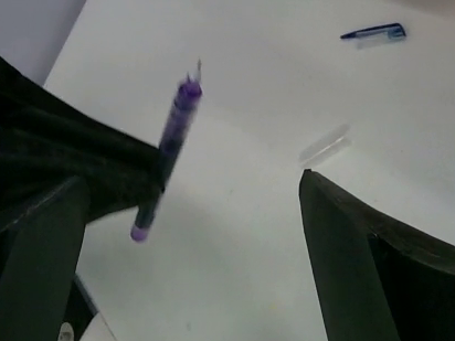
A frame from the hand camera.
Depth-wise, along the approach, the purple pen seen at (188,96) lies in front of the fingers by 0.030 metres.
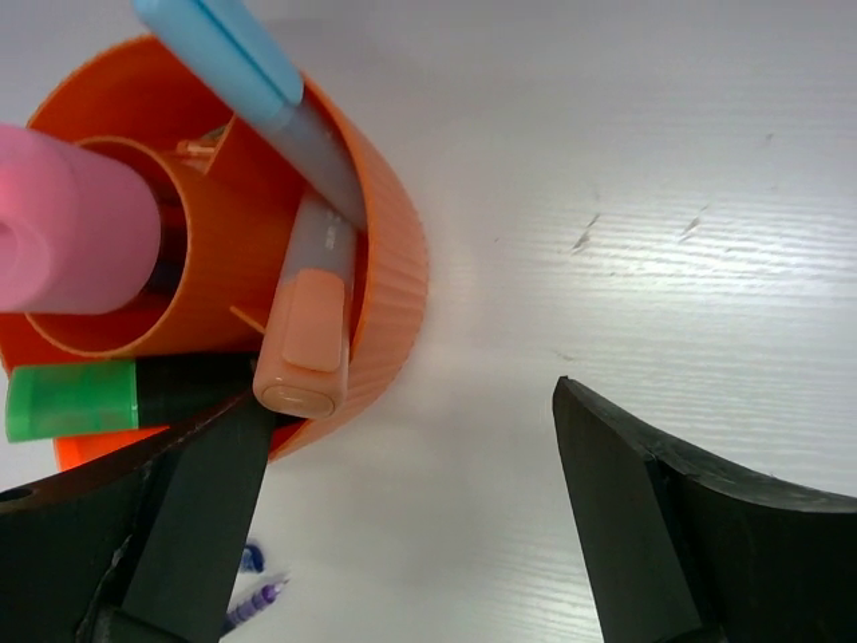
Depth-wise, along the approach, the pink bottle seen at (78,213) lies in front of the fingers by 0.015 metres.
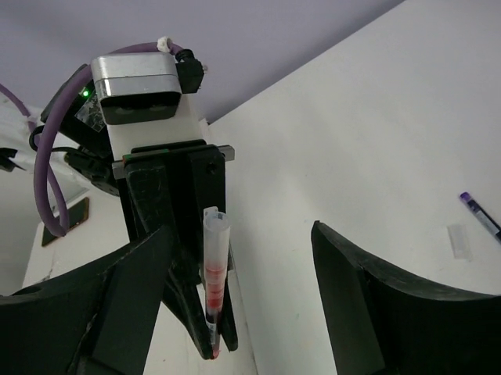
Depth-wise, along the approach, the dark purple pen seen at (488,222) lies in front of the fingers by 0.114 metres.
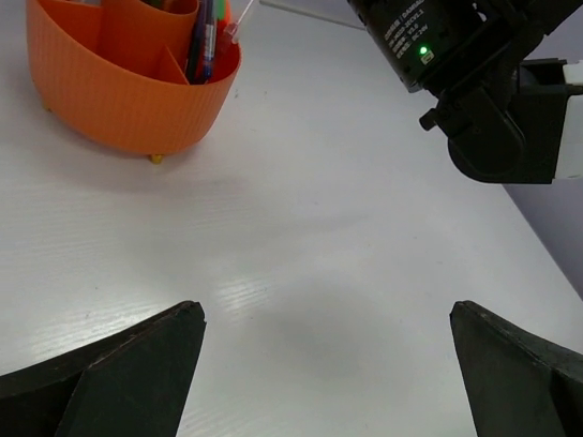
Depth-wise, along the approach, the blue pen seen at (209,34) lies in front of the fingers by 0.271 metres.
